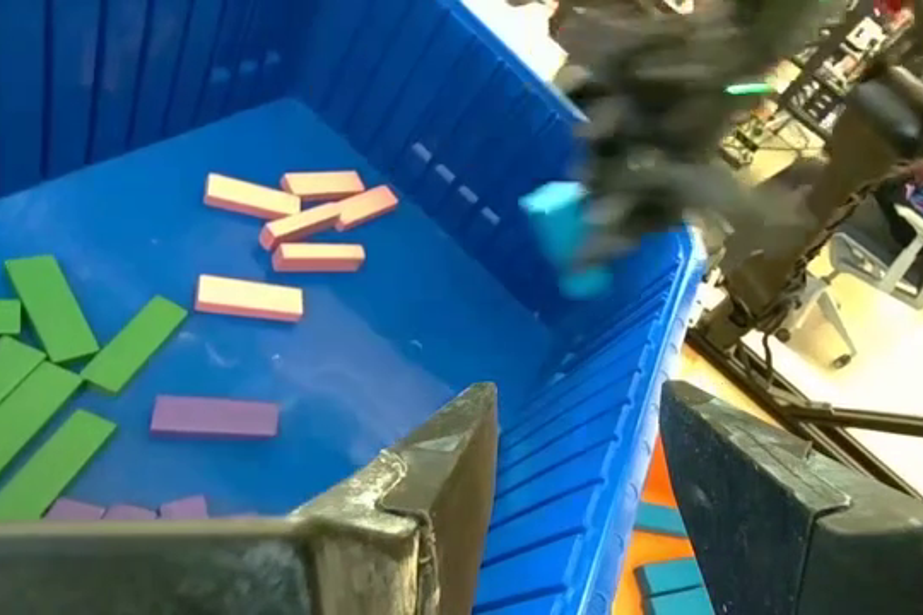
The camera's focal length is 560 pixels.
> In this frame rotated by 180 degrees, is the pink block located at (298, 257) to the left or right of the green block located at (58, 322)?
left
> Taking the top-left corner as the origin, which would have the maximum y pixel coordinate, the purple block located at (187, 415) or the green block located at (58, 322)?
the purple block
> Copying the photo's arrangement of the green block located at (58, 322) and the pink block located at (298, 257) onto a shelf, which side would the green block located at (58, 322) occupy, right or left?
left
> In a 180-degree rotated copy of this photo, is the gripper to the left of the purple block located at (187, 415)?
yes
